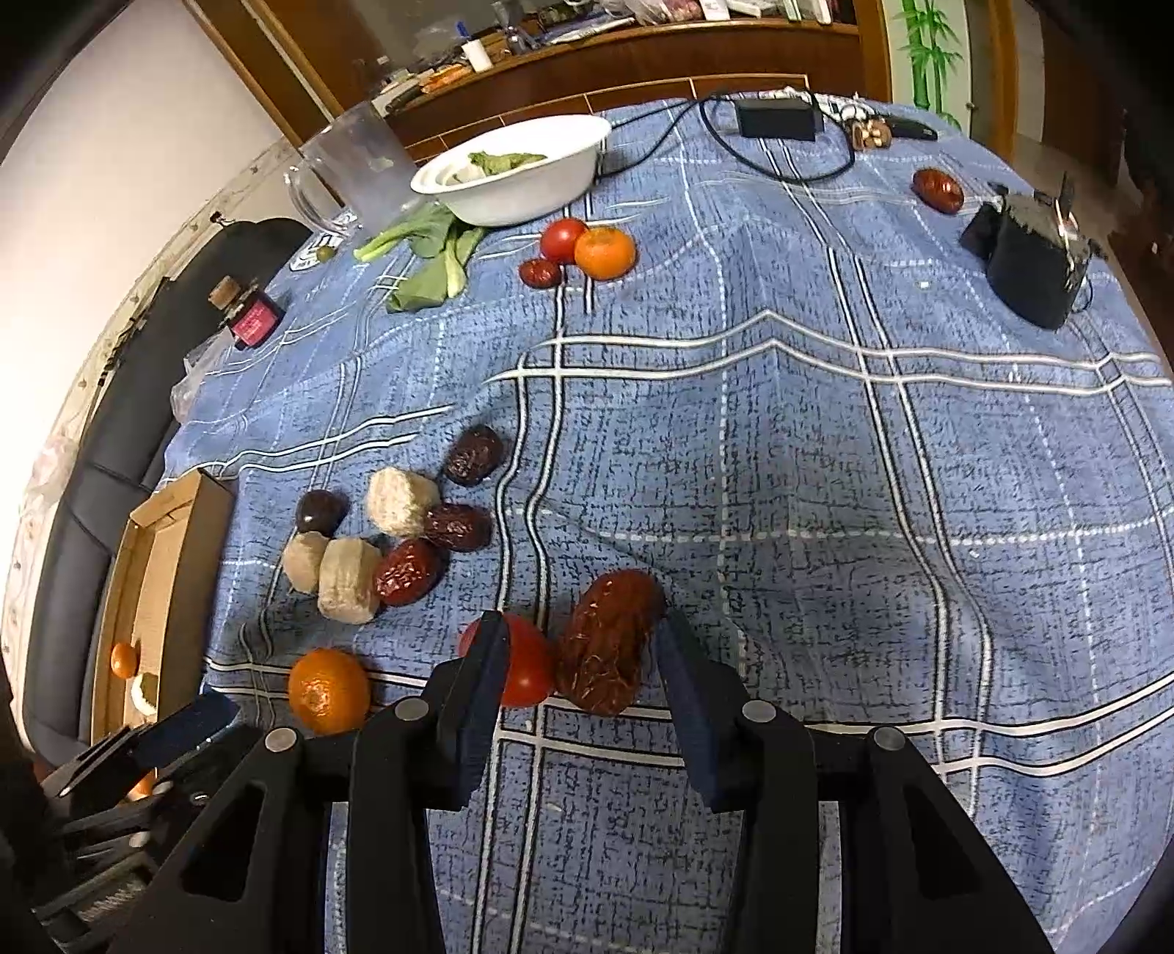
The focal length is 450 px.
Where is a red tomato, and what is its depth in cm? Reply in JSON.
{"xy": [524, 660], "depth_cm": 12.7}
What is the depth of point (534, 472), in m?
0.18
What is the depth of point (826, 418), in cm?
14.3
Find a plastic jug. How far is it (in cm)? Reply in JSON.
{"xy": [360, 172], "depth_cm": 28.7}
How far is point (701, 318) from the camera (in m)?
0.18
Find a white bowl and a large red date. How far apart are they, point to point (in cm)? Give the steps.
White bowl: at (513, 176), depth ≈ 22.5 cm
Large red date: at (608, 638), depth ≈ 12.3 cm
Difference in the image plane ≈ 24.9 cm
Depth difference = 22.5 − 12.3 = 10.2 cm
Straight-line distance = √(difference in the image plane² + depth difference²) = √(24.9² + 10.2²) = 26.9 cm
